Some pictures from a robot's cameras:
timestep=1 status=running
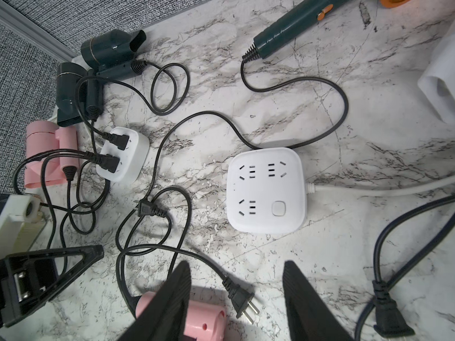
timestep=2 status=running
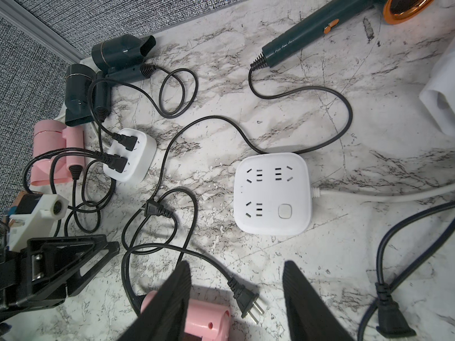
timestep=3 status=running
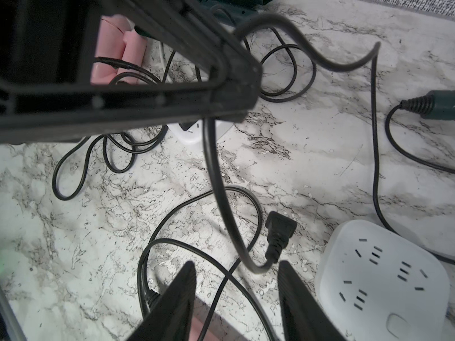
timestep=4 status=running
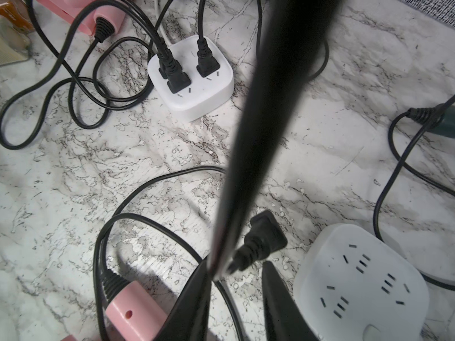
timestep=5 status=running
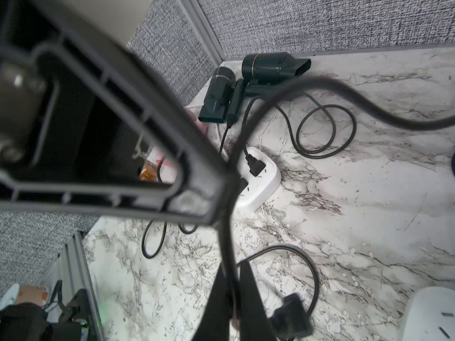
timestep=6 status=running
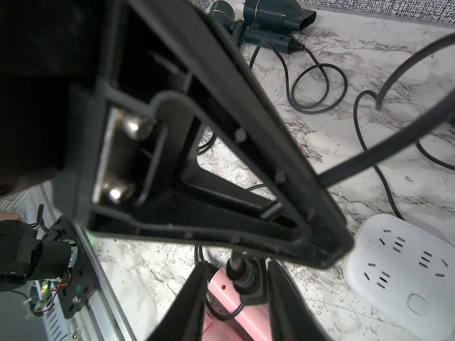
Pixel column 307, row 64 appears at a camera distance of 0.40 m.
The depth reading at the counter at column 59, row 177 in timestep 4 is 0.26 m.
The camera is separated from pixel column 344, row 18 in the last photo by 0.41 m.
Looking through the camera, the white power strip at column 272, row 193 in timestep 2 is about 0.24 m away.
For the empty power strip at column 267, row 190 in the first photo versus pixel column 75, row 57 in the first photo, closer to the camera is the empty power strip at column 267, row 190 in the first photo.
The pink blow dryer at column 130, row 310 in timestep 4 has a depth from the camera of 0.18 m.
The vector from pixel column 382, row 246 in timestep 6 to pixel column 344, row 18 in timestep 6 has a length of 0.45 m.
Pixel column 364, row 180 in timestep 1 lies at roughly 0.22 m from the camera.
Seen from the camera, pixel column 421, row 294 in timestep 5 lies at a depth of 0.17 m.
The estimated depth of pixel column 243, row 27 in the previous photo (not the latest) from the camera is 0.59 m.
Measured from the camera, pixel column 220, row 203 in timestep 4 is 0.09 m away.
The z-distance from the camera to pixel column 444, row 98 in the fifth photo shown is 0.26 m.
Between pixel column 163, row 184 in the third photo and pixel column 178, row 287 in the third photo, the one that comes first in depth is pixel column 178, row 287 in the third photo.
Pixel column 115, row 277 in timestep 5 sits 0.44 m from the camera.
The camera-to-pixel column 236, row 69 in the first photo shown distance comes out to 0.34 m.
